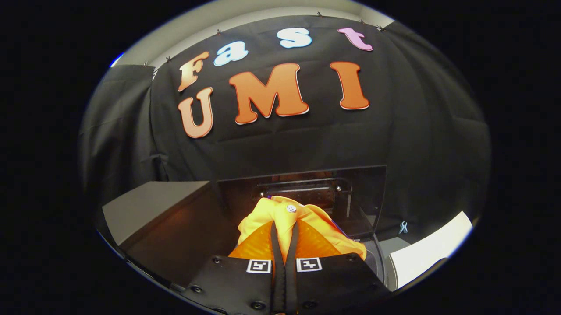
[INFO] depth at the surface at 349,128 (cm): 60.4
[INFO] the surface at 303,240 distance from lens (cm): 9.4
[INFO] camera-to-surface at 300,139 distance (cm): 65.3
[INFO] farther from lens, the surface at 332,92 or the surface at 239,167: surface at 239,167
